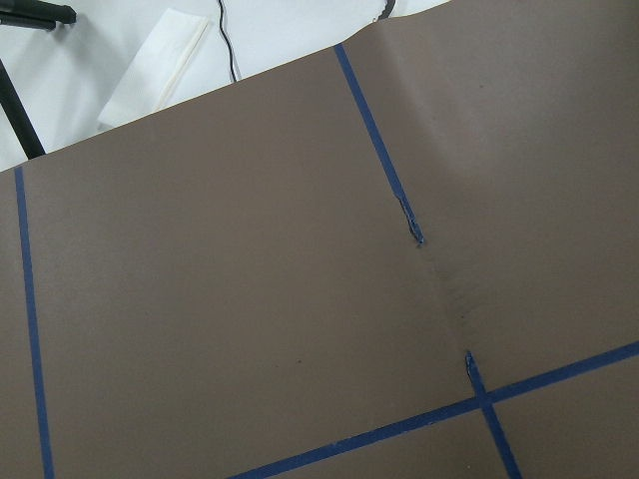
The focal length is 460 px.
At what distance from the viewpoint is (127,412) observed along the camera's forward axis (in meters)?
0.446

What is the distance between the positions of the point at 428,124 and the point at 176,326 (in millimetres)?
329

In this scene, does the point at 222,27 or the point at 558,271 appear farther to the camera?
the point at 222,27

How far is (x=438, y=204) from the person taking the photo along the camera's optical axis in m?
0.454

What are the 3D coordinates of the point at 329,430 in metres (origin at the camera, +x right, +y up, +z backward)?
(0.009, -0.167, -0.411)

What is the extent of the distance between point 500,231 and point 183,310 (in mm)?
319

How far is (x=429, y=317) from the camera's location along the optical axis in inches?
16.71

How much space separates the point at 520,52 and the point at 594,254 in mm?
225

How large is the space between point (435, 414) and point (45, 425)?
37.6 cm

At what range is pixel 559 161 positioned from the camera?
0.446m

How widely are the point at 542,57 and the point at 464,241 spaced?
8.56 inches

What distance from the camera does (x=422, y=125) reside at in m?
0.481

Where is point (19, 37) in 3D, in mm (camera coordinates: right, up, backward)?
(-503, 343, -771)

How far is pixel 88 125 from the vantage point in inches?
27.17

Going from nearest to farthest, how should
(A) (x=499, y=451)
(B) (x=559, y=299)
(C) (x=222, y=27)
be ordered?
(A) (x=499, y=451)
(B) (x=559, y=299)
(C) (x=222, y=27)

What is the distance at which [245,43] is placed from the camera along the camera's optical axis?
677 millimetres

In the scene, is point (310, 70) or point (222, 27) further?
point (222, 27)

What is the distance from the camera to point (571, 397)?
38.7 centimetres

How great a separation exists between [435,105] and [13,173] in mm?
493

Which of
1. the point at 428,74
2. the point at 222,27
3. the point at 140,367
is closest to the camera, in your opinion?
the point at 140,367

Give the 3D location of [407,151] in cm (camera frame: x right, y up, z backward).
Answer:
(9.0, 9.3, -47.5)

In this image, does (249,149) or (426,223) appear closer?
(426,223)

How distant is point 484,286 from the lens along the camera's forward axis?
0.424m
